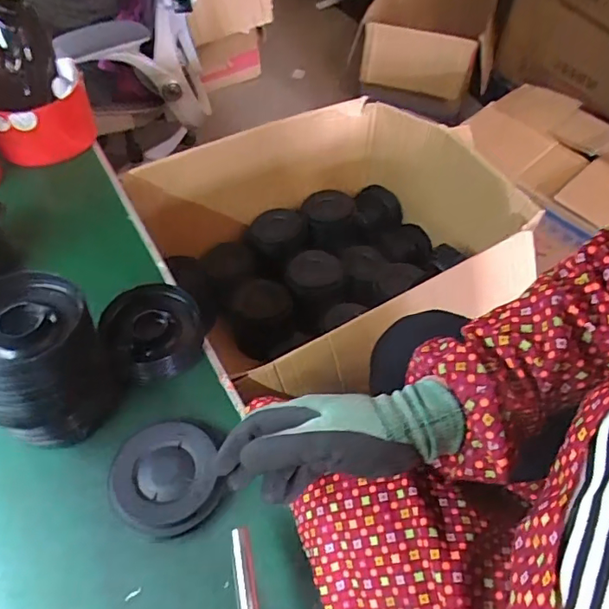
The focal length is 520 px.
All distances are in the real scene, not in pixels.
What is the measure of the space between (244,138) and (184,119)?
0.688 m

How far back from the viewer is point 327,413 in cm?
36.9

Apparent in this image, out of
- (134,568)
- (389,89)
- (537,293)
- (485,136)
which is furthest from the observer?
(389,89)

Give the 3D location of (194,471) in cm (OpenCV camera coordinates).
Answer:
(-11.6, 17.5, 55.0)

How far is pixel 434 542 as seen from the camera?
16.06 inches

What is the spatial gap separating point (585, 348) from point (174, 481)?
40.7 centimetres

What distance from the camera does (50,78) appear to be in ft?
2.840

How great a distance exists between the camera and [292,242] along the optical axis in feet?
3.693

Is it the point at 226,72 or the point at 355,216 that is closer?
the point at 355,216

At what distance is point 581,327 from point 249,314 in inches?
28.85

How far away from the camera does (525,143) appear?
1.578m

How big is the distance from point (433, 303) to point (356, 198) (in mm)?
492

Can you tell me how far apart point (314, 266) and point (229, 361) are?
267 mm

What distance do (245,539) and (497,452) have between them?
0.247m

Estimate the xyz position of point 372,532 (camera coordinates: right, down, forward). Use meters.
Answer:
(0.057, 0.193, 0.442)

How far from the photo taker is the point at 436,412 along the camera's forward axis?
36.5 cm

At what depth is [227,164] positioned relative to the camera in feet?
3.495

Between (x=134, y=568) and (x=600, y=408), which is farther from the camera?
(x=134, y=568)

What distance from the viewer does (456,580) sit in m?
0.391

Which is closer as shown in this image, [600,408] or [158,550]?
[600,408]

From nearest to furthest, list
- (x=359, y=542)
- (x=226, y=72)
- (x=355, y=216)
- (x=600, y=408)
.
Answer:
1. (x=600, y=408)
2. (x=359, y=542)
3. (x=355, y=216)
4. (x=226, y=72)

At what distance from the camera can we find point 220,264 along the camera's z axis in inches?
42.16

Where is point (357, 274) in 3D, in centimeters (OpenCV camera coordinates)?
(11.4, -6.4, 112.2)
